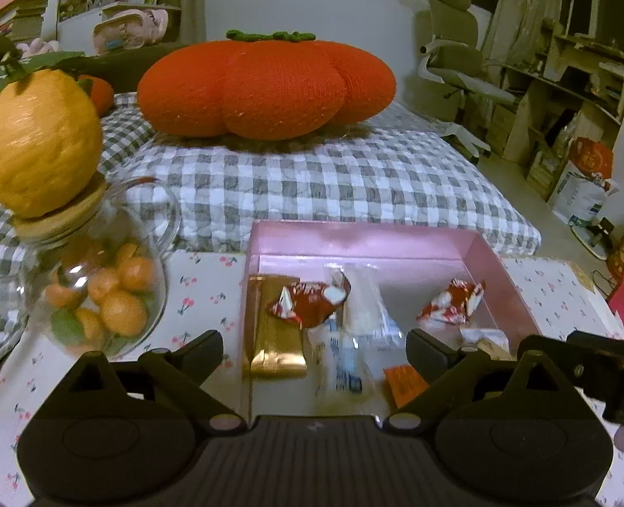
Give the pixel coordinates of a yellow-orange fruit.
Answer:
(43,144)

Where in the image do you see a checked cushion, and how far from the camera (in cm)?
[317,189], 31.4 cm

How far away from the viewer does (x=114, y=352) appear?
0.662ft

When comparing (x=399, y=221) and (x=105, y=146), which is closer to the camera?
(x=399, y=221)

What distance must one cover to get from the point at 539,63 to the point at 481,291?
252.2 centimetres

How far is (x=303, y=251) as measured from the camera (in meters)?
0.310

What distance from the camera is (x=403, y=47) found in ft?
5.385

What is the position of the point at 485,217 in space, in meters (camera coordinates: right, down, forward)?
(0.227, -0.049, 0.350)

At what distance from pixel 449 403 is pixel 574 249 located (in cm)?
159.0

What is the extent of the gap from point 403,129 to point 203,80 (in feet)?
1.160

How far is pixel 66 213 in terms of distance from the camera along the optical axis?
146mm

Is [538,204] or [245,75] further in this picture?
[538,204]

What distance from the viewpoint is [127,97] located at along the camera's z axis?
0.538 meters

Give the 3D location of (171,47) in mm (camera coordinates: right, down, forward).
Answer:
(-316, -467, 515)

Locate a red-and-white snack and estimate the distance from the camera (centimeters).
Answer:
(311, 301), 21.9 centimeters

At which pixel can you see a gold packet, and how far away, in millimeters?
(274, 332), 230 millimeters

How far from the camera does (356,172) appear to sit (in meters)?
0.333

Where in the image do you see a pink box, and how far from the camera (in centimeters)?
(358, 240), 30.9 centimeters

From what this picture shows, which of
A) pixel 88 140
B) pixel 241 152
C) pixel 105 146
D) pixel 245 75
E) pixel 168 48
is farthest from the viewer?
pixel 168 48

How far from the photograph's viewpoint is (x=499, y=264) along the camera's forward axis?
0.888ft

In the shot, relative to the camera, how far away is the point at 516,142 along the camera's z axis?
1713 mm

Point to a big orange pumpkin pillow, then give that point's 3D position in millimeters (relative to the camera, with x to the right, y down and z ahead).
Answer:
[268, 91], at (-43, -159, 265)
